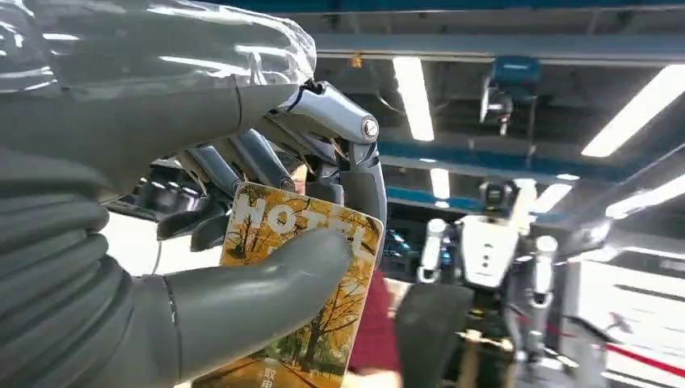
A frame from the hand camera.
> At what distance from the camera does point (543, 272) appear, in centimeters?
165.2 centimeters.
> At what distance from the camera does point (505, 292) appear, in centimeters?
179.0 centimeters.
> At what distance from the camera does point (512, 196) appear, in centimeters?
178.2 centimeters.
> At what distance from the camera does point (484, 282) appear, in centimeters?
171.3 centimeters.
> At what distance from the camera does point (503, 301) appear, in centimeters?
179.4 centimeters.
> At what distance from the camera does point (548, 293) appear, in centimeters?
164.3 centimeters.
